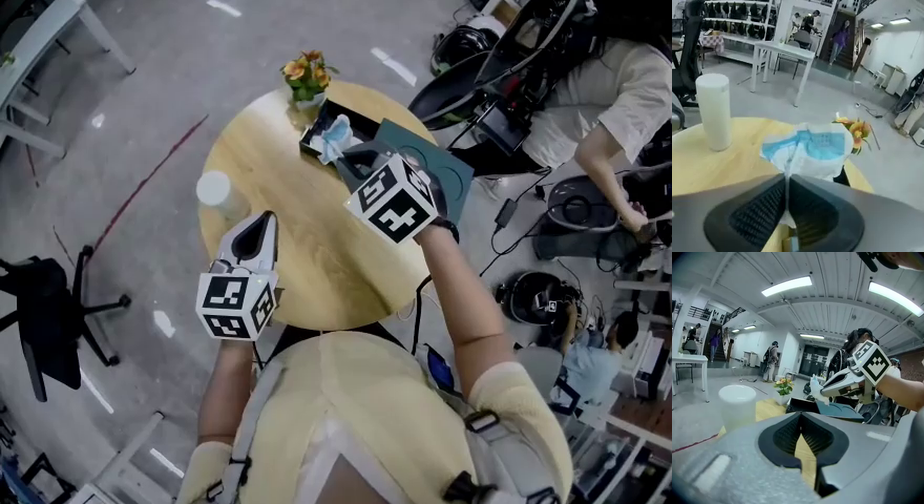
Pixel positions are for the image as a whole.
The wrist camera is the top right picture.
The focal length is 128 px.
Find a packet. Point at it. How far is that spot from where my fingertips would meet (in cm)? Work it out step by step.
Where the fingertips would meet: pixel (781, 173), depth ≈ 10.7 cm
Packet: pixel (808, 149), depth ≈ 10.4 cm
Ahead = object depth - fingertip depth = 10.4 - 10.7 = -0.3 cm
Right of the fingertips ≈ 2.3 cm
Down from the fingertips ≈ -2.3 cm
Distance = √(ahead² + right² + down²) = √((-0.3)² + 2.3² + (-2.3)²) = 3.3 cm
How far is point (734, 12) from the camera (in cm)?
232.2
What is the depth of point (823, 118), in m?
1.870
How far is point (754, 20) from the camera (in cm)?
235.1
